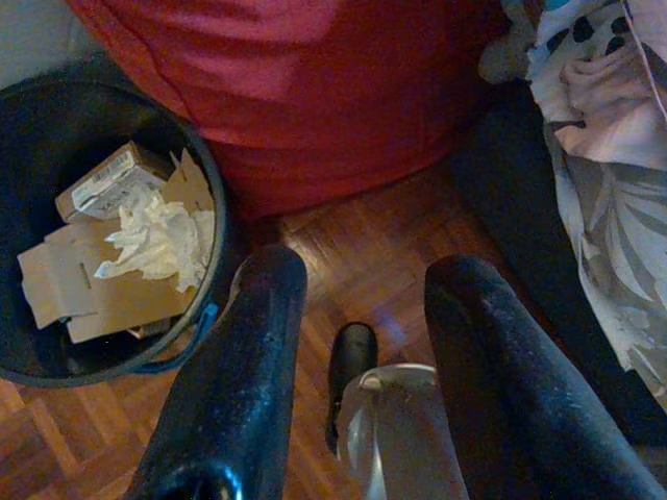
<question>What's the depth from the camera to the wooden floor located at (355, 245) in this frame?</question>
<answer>Around 26.0 in.</answer>
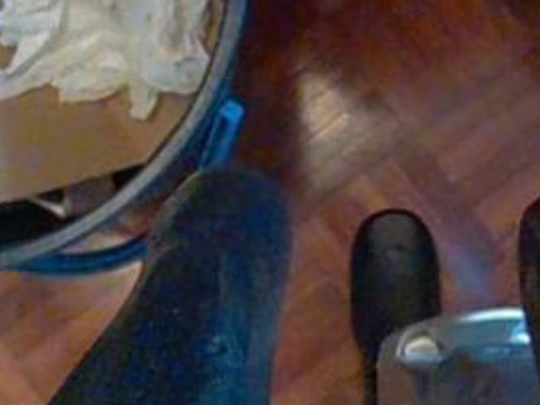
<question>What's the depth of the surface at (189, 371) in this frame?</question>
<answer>Around 2.5 in.</answer>
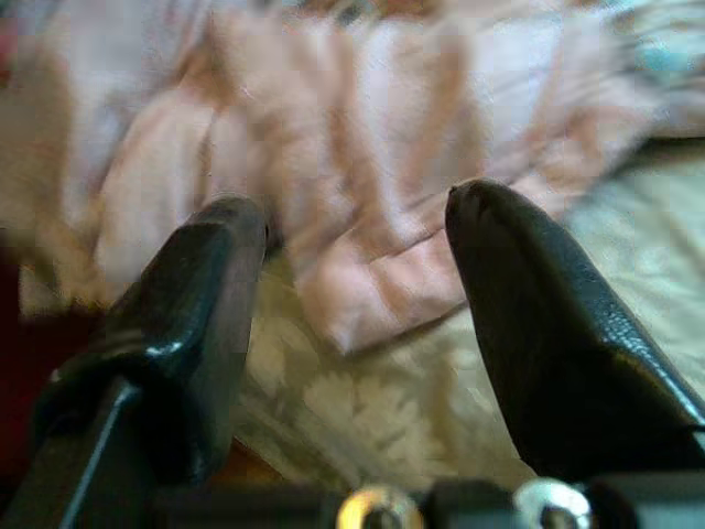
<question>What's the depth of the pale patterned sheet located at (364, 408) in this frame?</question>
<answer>Around 10.6 in.</answer>
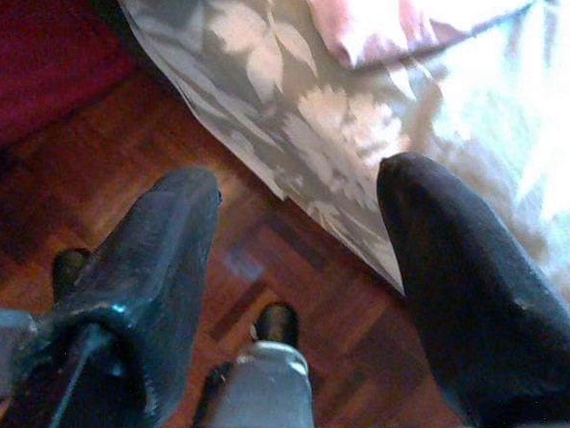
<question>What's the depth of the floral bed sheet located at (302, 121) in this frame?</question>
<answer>Around 11.7 in.</answer>
